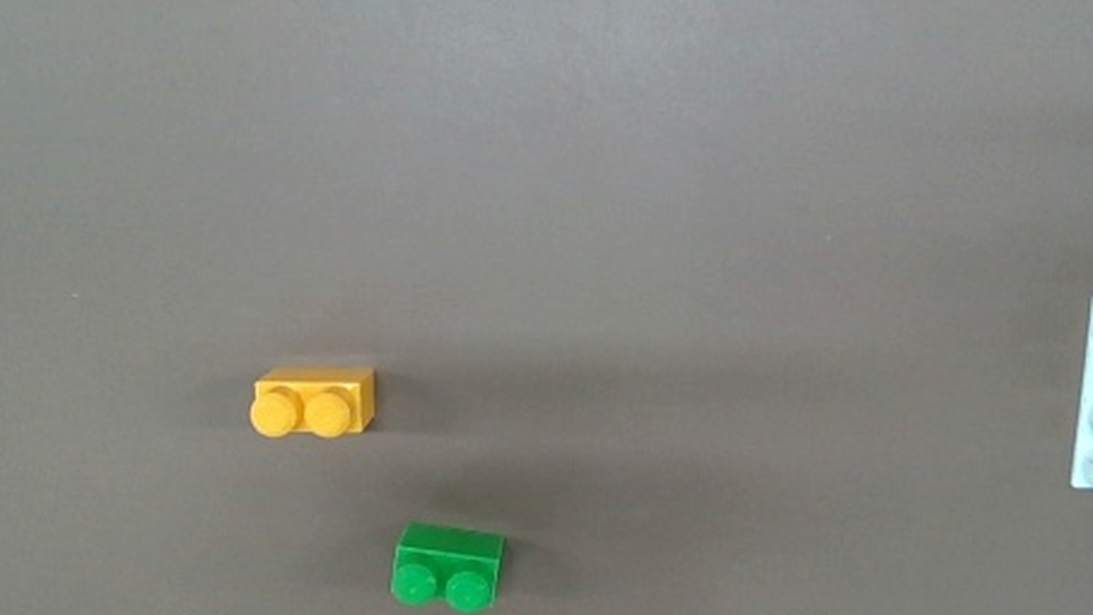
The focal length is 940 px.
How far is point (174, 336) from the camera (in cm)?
57.9
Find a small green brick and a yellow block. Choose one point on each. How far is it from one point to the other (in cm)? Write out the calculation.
Small green brick: pixel (442, 563), depth ~ 55.5 cm
Yellow block: pixel (329, 401), depth ~ 52.8 cm
Offset in the image plane ~ 11.6 cm
Depth offset = 55.5 - 52.8 = 2.7 cm
Total distance = sqrt(offset in the image plane**2 + depth offset**2) = sqrt(11.6**2 + 2.7**2) = 11.9 cm
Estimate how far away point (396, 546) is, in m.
0.565
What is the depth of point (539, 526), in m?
0.598
